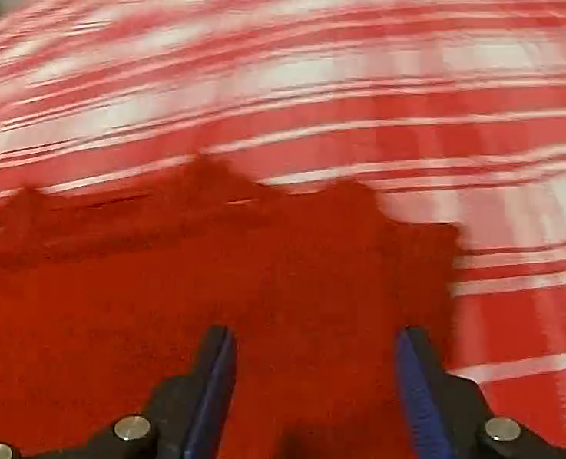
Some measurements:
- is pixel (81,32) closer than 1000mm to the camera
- yep
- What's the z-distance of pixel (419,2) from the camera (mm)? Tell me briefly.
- I'd estimate 410mm.
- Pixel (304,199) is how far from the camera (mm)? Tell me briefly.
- 233mm from the camera.
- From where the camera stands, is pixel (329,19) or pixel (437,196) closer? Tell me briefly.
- pixel (437,196)
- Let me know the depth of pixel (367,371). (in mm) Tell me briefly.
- Roughly 157mm.
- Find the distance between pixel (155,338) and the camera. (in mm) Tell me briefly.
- Roughly 194mm from the viewpoint.
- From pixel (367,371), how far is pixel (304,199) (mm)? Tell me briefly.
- That's roughly 101mm.
